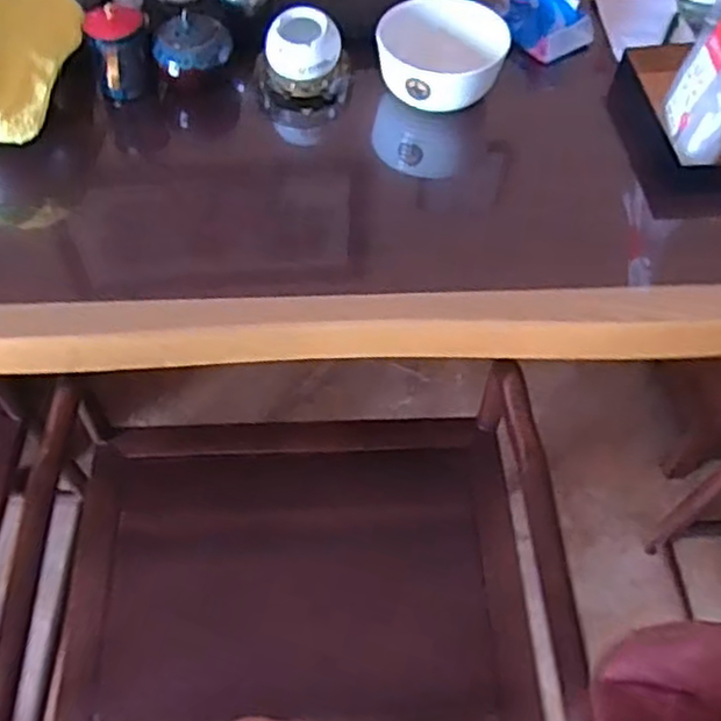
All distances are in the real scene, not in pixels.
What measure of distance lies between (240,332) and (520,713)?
59.4cm

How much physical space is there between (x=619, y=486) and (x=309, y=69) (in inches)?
42.06

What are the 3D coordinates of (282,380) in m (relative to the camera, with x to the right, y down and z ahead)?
(-0.187, 0.044, 1.759)

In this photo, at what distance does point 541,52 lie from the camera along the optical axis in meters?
1.211

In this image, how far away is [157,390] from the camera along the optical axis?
66.77 inches

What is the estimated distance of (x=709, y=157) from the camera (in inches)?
40.69

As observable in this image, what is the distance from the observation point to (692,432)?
5.100 ft

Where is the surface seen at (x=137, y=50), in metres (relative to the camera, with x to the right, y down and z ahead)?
(-0.333, -0.461, 1.099)

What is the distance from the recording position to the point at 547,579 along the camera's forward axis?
85.7 cm

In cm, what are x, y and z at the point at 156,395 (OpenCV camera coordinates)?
(-46.3, 7.7, 169.2)

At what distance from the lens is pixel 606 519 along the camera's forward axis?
1.636 metres

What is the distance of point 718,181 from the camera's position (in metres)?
1.090

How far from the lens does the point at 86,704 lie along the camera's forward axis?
972 mm

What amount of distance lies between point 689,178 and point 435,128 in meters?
0.370

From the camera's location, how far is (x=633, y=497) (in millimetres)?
1636

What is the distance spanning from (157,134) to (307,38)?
29.3 centimetres
